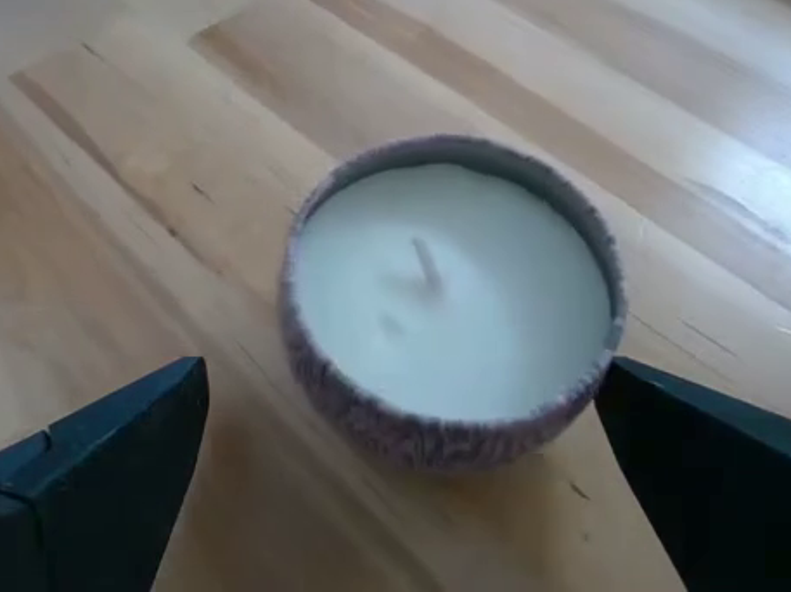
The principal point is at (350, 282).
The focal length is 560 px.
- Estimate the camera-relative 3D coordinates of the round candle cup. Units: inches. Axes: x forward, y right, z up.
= (3.9, 0.6, -0.2)
